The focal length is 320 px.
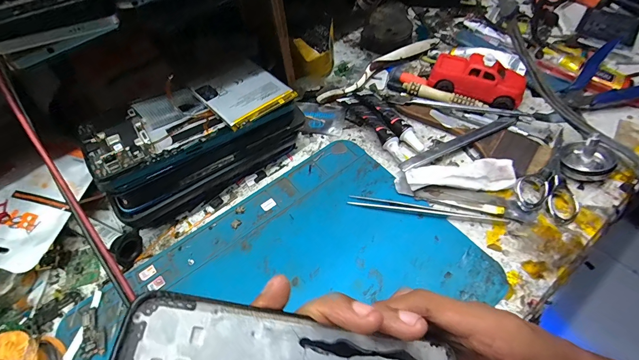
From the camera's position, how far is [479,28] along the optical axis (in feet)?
1.372

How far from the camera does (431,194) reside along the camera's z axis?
0.284 meters

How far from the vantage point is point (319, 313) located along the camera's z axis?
0.452 ft

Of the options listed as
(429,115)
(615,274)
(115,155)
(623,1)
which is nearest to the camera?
(115,155)

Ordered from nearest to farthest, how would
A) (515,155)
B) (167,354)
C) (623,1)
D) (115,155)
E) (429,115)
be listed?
(167,354), (115,155), (515,155), (429,115), (623,1)

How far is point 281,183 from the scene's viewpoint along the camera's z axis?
0.309m

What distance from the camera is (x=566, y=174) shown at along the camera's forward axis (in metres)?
0.286

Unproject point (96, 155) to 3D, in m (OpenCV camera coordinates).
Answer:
(-0.161, -0.017, 0.233)

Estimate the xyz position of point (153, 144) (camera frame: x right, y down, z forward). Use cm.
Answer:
(-12.5, -2.6, 24.1)

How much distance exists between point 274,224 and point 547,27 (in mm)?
441

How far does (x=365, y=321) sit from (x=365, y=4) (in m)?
0.354

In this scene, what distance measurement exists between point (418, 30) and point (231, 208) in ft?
1.132

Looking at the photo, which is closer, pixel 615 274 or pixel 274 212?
pixel 274 212

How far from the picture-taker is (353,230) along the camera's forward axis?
27.6 cm

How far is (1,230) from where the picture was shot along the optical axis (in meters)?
0.252

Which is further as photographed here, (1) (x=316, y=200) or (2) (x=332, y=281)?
(1) (x=316, y=200)

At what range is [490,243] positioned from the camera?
261 mm

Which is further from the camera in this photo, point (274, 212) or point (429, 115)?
point (429, 115)

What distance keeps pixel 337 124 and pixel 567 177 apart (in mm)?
218

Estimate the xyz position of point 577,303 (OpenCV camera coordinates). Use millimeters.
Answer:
(851, 407, 1061)

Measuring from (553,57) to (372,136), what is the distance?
238 mm

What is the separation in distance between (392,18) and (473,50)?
0.382 ft

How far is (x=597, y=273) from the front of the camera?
106.9 cm
